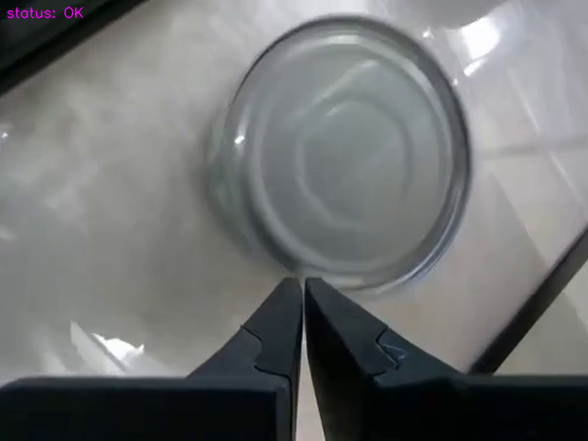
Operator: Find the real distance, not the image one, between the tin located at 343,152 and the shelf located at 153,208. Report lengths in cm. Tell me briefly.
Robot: About 7.2 cm apart.
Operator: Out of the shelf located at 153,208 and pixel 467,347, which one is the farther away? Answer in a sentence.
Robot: Pixel 467,347 is the more distant one.
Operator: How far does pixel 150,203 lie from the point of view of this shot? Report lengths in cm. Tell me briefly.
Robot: 13.2 cm.
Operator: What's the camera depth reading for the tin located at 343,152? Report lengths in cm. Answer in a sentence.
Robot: The depth is 15.1 cm.
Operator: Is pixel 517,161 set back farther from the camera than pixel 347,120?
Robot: yes
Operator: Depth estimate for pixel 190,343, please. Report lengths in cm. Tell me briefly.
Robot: Around 13.7 cm.
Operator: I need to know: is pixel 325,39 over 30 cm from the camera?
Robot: no
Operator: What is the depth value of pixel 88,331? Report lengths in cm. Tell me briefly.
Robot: Looks like 12.5 cm.
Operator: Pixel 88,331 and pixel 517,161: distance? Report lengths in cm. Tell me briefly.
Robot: Somewhere around 19.5 cm.
